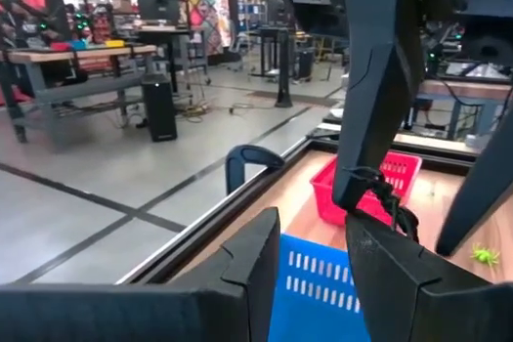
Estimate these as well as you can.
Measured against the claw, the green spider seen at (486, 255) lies right.
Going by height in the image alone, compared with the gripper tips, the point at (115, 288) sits lower.
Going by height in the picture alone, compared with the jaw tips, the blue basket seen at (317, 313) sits lower.
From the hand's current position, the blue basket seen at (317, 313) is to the right.
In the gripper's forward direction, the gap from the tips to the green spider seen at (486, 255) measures 20 cm.
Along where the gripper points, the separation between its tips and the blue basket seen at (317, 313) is 12 cm.
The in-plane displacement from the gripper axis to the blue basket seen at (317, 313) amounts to 2 cm right and 16 cm down.
